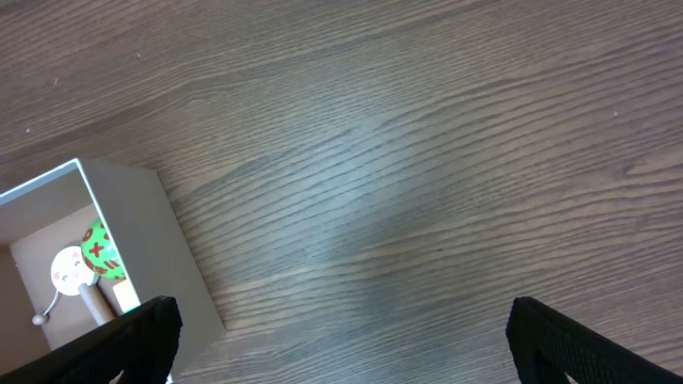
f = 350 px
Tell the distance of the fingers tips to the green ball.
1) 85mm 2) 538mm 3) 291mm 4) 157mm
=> 3
